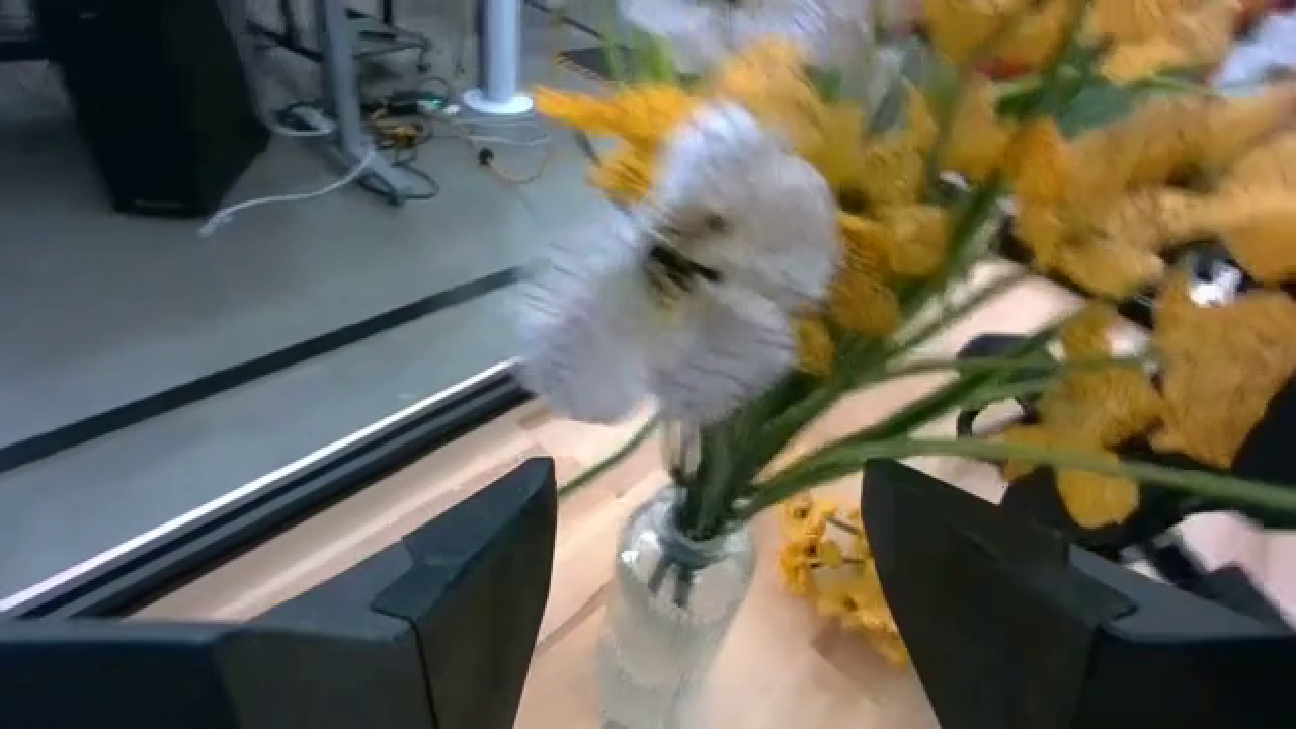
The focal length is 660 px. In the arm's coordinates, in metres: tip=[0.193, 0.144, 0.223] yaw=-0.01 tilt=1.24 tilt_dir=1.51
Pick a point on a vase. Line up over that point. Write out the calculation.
Vase: at (665, 588)
Going straight down, the gripper lands: below the picture
Gap right in the picture ≈ 0.011 m
Gap up in the picture ≈ 0.055 m
Picture right, in the arm's axes = (cos(yaw), sin(yaw)) = (cos(-0.01), sin(-0.01)) = (1.000, -0.010)
Picture up, in the arm's axes = (-sin(yaw), cos(yaw)) = (0.010, 1.000)
Move = gap right · picture right + gap up · picture up = 0.011 · (1.000, -0.010) + 0.055 · (0.010, 1.000) = (0.012, 0.055) m
Target = tip + move = (0.193, 0.144) + (0.012, 0.055) = (0.205, 0.199) m
Distance to move = √(0.012² + 0.055²) = 0.056 m
Already lined up (within 0.02 m)? 0.056 ≥ 0.02, so no
